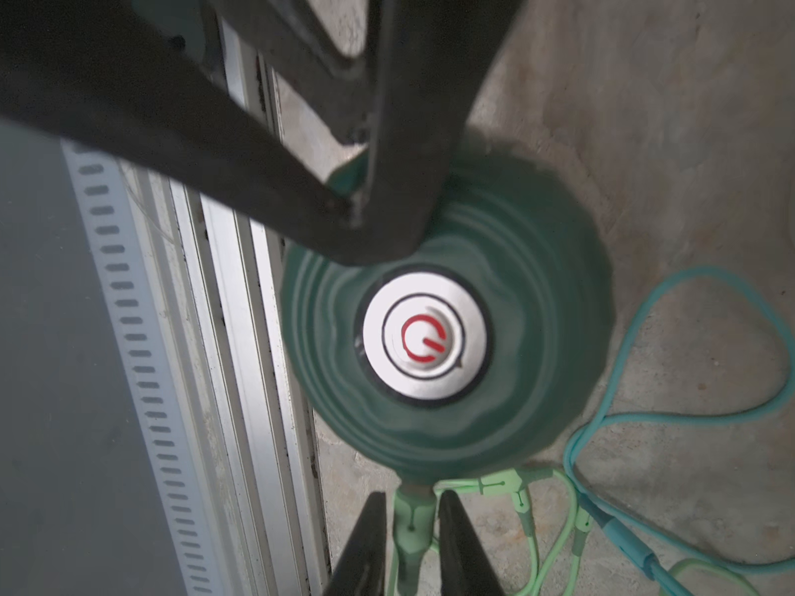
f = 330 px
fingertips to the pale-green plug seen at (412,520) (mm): 14
